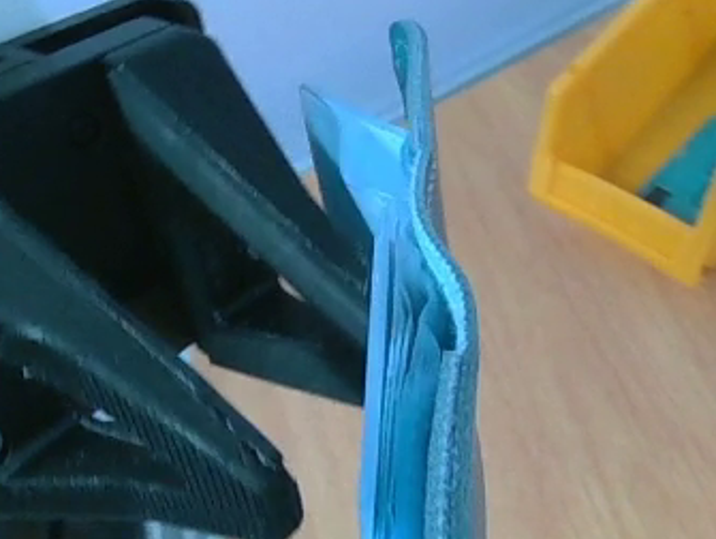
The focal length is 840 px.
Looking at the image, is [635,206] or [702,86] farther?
[702,86]

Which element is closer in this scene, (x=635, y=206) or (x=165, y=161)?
(x=165, y=161)

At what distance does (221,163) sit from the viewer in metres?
0.138

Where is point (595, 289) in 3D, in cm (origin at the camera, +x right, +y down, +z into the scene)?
(13.6, 1.2, 47.6)

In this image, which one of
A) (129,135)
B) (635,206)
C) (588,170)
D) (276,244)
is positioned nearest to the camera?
(276,244)

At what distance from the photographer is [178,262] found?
0.172 metres

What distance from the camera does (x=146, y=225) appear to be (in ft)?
0.563

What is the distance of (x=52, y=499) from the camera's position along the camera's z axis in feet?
0.451

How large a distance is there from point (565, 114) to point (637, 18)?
69 mm

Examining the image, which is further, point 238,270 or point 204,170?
point 238,270

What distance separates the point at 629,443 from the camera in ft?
1.373

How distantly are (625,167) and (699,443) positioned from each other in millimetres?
184

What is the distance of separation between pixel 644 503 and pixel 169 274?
30.6cm

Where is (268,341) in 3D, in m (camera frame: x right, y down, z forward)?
(-0.017, 0.014, 0.161)

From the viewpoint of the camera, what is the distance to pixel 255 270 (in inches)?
6.80

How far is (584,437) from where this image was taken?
430 mm

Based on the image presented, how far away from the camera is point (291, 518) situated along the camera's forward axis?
108mm

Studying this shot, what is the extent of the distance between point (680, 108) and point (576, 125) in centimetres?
8.5

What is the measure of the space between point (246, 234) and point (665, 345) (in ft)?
1.159

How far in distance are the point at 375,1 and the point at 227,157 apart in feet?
1.704

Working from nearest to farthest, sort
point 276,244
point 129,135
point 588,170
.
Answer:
point 276,244, point 129,135, point 588,170

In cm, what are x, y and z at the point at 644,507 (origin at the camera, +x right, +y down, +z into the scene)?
(14.1, 11.7, 39.7)

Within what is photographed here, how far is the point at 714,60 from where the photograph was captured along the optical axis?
526 millimetres
